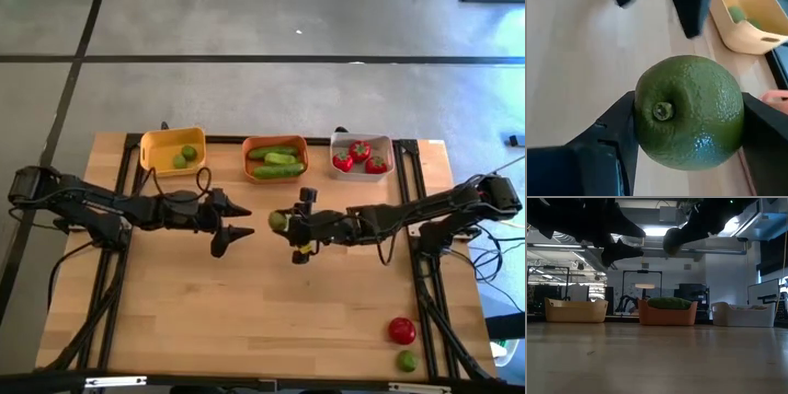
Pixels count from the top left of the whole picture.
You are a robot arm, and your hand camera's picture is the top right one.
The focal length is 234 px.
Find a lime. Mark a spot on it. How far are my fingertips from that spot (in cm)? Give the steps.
Where the fingertips would meet: at (688, 107), depth ≈ 10.9 cm
Lime: at (688, 122), depth ≈ 7.9 cm
Forward = object depth − fingertip depth = 7.9 − 10.9 = -3.0 cm
Right of the fingertips ≈ -0.3 cm
Down from the fingertips ≈ 0.0 cm
Distance = √(forward² + right² + down²) = √((-3.0)² + (-0.3)² + 0.0²) = 3.0 cm
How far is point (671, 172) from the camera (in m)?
0.283
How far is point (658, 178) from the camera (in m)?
0.273
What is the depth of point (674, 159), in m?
0.083
